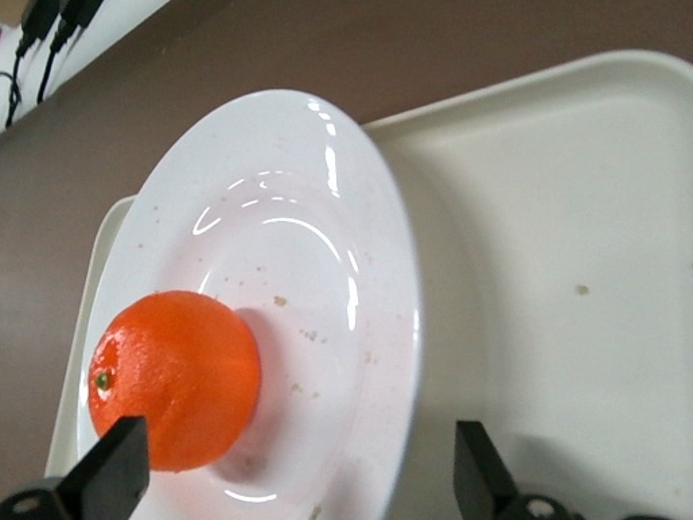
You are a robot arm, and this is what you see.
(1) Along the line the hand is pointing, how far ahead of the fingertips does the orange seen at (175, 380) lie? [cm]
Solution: Around 3.3 centimeters forward.
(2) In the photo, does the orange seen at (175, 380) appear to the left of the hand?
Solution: yes
